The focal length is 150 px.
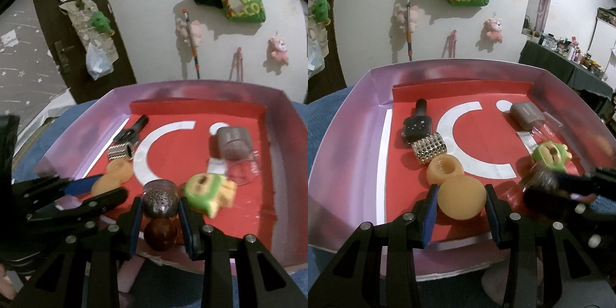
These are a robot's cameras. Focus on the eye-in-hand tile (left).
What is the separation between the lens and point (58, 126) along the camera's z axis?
449 millimetres

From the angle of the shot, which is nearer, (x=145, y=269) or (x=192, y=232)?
(x=192, y=232)

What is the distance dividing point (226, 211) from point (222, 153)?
0.069 metres

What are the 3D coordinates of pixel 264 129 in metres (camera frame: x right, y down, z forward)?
(0.169, -0.041, 0.174)

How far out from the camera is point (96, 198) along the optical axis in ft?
0.408

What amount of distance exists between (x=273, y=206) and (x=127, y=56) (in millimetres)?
1608

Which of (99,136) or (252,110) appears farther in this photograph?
(99,136)

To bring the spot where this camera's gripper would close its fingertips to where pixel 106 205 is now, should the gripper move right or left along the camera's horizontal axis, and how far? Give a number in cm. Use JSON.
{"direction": "left", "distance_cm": 5.2}

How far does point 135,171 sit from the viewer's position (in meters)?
0.195

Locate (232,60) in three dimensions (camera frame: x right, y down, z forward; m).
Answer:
(0.654, -0.819, 0.925)

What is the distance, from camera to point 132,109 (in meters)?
0.291

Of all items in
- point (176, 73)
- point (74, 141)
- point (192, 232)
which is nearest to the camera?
point (192, 232)

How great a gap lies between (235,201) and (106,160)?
193mm

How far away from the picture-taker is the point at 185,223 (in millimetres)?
80

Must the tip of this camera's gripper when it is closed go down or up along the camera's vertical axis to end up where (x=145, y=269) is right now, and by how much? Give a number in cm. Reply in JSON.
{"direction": "down", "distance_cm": 6.4}

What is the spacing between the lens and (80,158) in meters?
0.234

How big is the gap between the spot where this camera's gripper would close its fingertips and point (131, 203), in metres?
0.050

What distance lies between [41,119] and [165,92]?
73.6 cm

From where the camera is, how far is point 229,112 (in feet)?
0.689

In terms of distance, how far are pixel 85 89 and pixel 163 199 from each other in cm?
106.0

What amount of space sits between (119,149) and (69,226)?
131mm

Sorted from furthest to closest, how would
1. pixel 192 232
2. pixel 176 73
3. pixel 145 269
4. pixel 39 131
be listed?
pixel 176 73, pixel 39 131, pixel 145 269, pixel 192 232

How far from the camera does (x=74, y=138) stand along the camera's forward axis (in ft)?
0.724

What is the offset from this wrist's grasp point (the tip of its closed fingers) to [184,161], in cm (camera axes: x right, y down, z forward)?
(3.2, -3.6, 5.9)

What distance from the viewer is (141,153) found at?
0.217 metres

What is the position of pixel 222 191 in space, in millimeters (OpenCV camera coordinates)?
(58, 31, 110)

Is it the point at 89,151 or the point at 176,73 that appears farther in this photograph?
the point at 176,73
